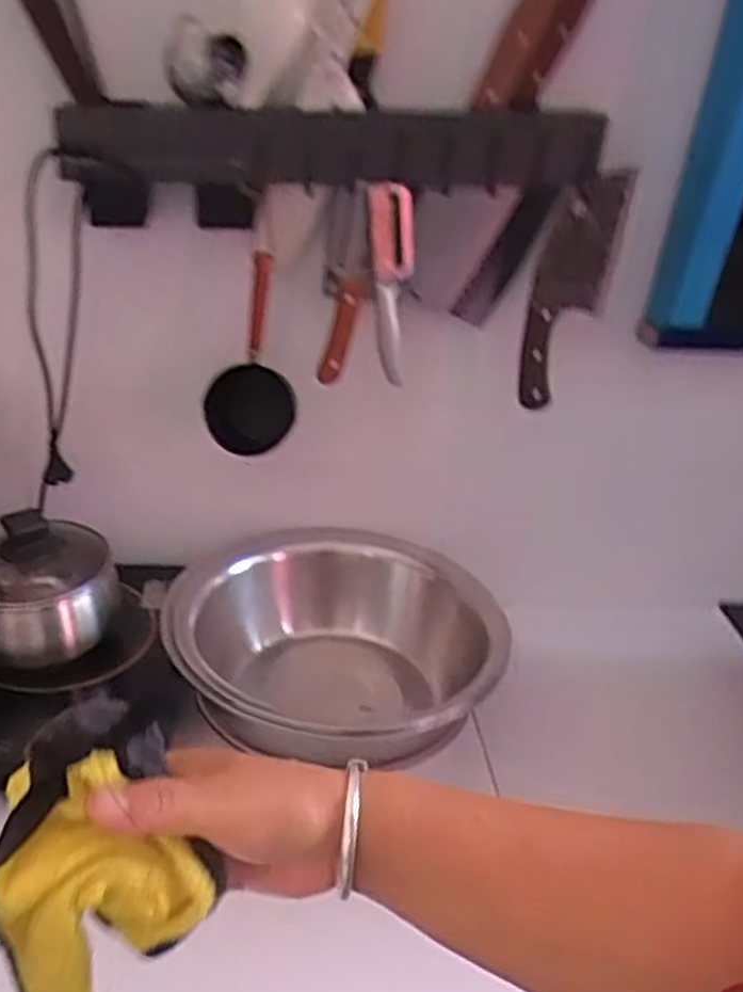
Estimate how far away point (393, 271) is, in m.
0.827
